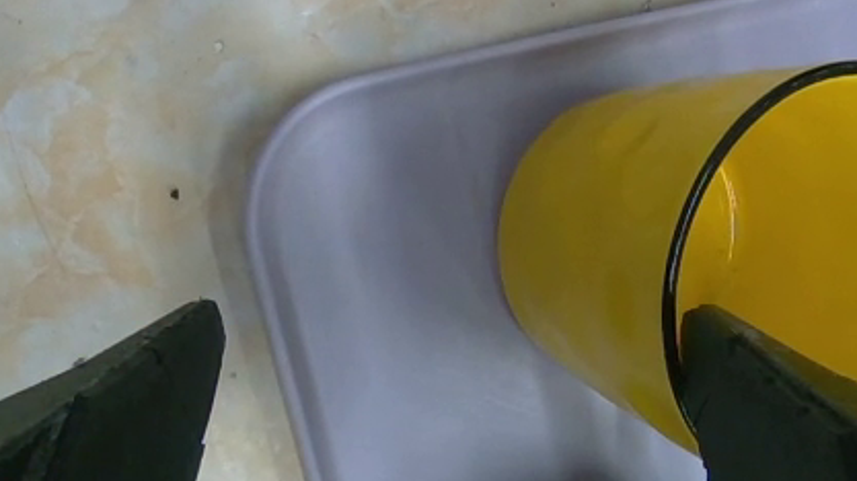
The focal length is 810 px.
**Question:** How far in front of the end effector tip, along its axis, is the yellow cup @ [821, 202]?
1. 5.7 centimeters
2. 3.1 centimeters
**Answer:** 1

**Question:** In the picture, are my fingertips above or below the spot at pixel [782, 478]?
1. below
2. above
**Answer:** 2

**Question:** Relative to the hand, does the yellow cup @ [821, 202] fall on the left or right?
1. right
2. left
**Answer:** 1

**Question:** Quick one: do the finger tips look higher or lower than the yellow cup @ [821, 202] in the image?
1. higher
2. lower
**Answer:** 2

